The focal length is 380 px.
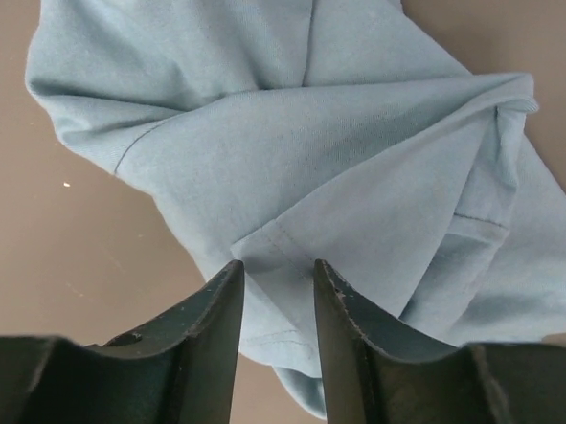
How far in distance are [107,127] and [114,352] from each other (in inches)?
4.08

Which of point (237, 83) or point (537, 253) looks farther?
point (537, 253)

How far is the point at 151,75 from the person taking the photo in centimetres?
13.5

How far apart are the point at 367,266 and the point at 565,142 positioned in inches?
4.85

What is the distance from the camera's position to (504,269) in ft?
0.60

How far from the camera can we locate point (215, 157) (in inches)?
5.43

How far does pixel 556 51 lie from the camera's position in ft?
0.54

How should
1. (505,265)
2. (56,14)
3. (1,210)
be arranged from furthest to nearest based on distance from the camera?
1. (1,210)
2. (505,265)
3. (56,14)

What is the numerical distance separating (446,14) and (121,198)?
0.18 meters

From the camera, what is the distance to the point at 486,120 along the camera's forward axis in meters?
0.15

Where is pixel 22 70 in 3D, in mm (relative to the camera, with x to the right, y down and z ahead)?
(-125, -68, 180)

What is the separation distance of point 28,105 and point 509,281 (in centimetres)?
25.7

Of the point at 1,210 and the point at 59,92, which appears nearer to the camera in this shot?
the point at 59,92

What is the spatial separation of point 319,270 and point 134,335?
70mm

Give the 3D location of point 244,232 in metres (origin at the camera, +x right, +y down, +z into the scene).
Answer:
(-0.015, 0.008, 0.149)

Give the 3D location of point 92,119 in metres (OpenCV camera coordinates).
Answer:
(-0.069, -0.034, 0.137)

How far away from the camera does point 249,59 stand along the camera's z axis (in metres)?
0.13

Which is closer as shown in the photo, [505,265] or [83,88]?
[83,88]

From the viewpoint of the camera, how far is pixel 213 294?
104 mm

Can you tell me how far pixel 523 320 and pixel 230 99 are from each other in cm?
17.9

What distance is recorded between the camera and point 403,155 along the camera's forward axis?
0.463 feet

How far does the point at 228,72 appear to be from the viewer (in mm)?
128

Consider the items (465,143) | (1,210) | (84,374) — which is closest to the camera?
(84,374)
